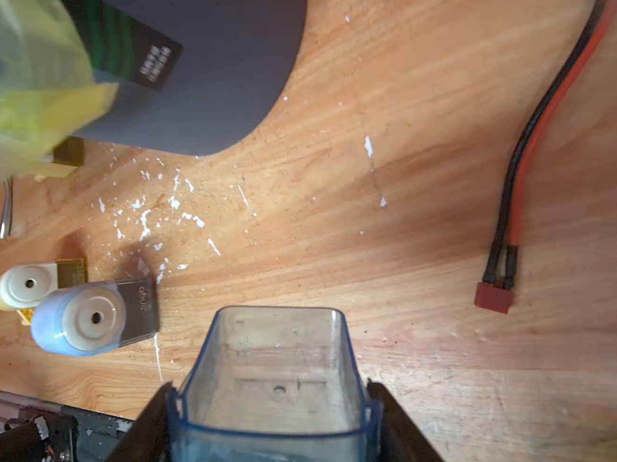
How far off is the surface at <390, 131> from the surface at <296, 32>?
Straight line: 96 millimetres.

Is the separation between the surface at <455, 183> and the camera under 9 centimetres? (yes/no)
No

